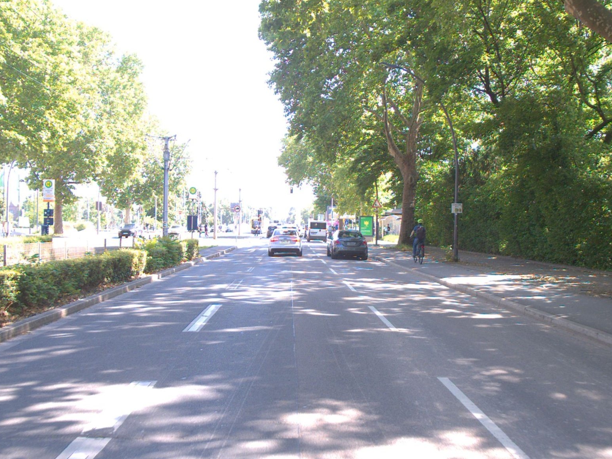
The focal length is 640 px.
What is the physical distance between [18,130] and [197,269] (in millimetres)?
21534

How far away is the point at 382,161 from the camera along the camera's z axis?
5463cm

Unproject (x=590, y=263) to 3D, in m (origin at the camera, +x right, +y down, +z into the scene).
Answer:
(10.29, 1.17, 23.10)

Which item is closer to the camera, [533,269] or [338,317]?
[338,317]

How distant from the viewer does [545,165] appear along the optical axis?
77.9 ft

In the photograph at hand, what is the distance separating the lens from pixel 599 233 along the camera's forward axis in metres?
22.8

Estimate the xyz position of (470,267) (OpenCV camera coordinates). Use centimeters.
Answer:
(624, 139, 2421)

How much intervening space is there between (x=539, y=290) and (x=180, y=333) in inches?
388

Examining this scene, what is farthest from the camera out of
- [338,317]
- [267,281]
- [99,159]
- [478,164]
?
[99,159]

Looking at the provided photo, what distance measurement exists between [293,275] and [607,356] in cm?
1294

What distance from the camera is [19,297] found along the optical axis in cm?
1050

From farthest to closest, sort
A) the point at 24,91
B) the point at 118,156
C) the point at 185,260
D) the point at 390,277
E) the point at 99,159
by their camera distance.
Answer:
the point at 118,156 → the point at 99,159 → the point at 24,91 → the point at 185,260 → the point at 390,277

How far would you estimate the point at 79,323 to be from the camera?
34.2 ft

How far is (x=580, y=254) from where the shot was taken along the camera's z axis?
23.4 metres

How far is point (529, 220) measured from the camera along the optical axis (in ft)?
89.6

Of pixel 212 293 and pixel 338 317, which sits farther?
pixel 212 293

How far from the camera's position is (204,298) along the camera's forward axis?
13831 millimetres

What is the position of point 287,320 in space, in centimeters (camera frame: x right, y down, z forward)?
(-31, 142, 1042)

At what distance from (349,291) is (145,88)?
5470 centimetres

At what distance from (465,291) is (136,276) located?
9251mm

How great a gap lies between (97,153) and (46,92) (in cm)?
2411

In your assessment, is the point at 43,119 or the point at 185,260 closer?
the point at 185,260

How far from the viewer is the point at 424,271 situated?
75.3ft
